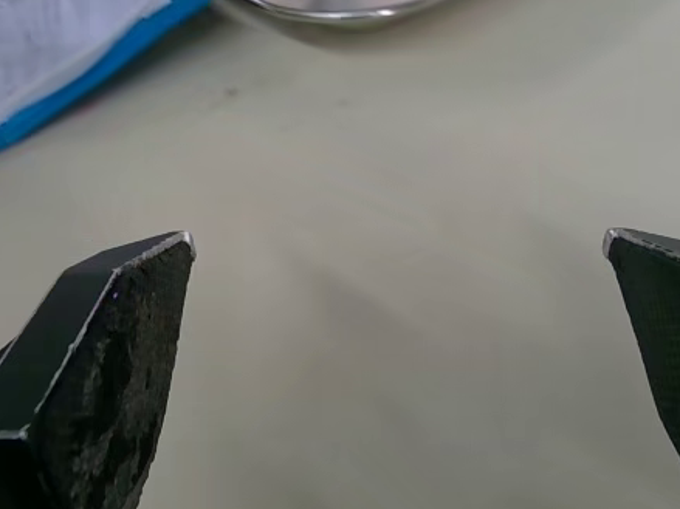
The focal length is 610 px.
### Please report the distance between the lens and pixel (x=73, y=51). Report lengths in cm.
22.7 cm.

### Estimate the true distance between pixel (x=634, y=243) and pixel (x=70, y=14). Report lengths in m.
0.237 m.

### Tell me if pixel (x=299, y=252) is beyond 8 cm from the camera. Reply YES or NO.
YES.

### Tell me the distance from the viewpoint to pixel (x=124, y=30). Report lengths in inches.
8.4 in.

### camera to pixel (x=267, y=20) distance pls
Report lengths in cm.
24.1 cm.

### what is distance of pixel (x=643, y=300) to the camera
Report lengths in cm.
9.0 cm.

